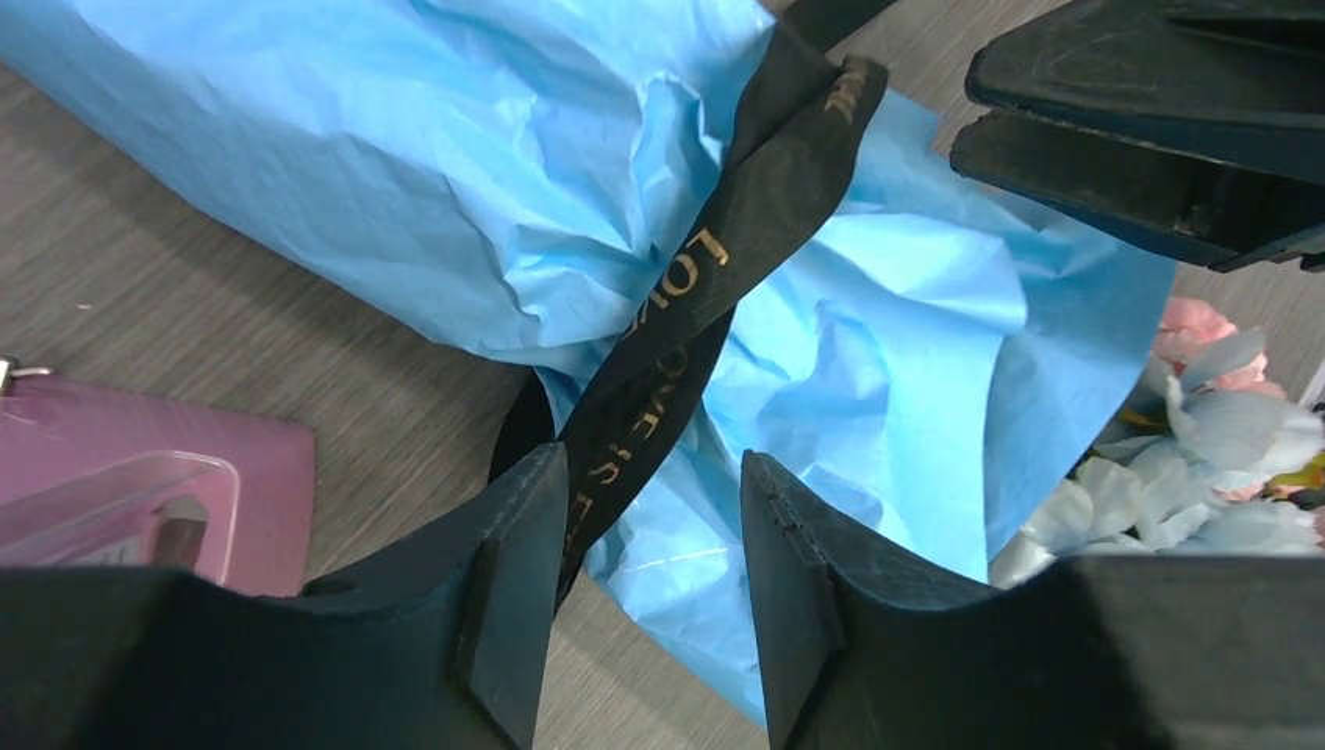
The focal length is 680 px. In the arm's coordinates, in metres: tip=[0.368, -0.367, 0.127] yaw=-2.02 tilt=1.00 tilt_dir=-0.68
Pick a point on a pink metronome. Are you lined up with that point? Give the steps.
Pink metronome: pixel (149, 480)
Spot straight below the gripper: (617, 456)
Gap right in the picture ~ -0.102 m
Gap up in the picture ~ -0.005 m
Picture right, in the arm's axes = (cos(yaw), sin(yaw)) = (cos(-2.02), sin(-2.02)) = (-0.434, -0.901)
Picture up, in the arm's axes = (-sin(yaw), cos(yaw)) = (0.901, -0.434)
Move = gap right * picture right + gap up * picture up = -0.102 * (-0.434, -0.901) + (-0.005) * (0.901, -0.434) = (0.040, 0.094) m
Target = tip + move = (0.368, -0.367) + (0.040, 0.094) = (0.408, -0.273) m
Distance to move = sqrt(0.040**2 + 0.094**2) = 0.102 m
Lined up (within 0.02 m)? 0.102 >= 0.02, so no
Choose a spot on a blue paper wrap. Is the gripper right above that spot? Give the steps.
Blue paper wrap: pixel (457, 147)
Spot straight below the gripper: (617, 456)
Gap right in the picture ~ -0.042 m
Gap up in the picture ~ 0.069 m
Picture right, in the arm's axes = (cos(yaw), sin(yaw)) = (cos(-2.02), sin(-2.02)) = (-0.434, -0.901)
Picture up, in the arm's axes = (-sin(yaw), cos(yaw)) = (0.901, -0.434)
Move = gap right * picture right + gap up * picture up = -0.042 * (-0.434, -0.901) + 0.069 * (0.901, -0.434) = (0.080, 0.008) m
Target = tip + move = (0.368, -0.367) + (0.080, 0.008) = (0.448, -0.359) m
Distance to move = sqrt(0.080**2 + 0.008**2) = 0.080 m
Lined up (within 0.02 m)? 0.080 >= 0.02, so no
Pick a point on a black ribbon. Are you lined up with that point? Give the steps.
Black ribbon: pixel (811, 100)
Spot straight below the gripper: (617, 456)
Gap right in the picture ~ 0.039 m
Gap up in the picture ~ 0.085 m
Picture right, in the arm's axes = (cos(yaw), sin(yaw)) = (cos(-2.02), sin(-2.02)) = (-0.434, -0.901)
Picture up, in the arm's axes = (-sin(yaw), cos(yaw)) = (0.901, -0.434)
Move = gap right * picture right + gap up * picture up = 0.039 * (-0.434, -0.901) + 0.085 * (0.901, -0.434) = (0.060, -0.072) m
Target = tip + move = (0.368, -0.367) + (0.060, -0.072) = (0.428, -0.439) m
Distance to move = sqrt(0.060**2 + (-0.072)**2) = 0.094 m
Lined up (within 0.02 m)? 0.094 >= 0.02, so no
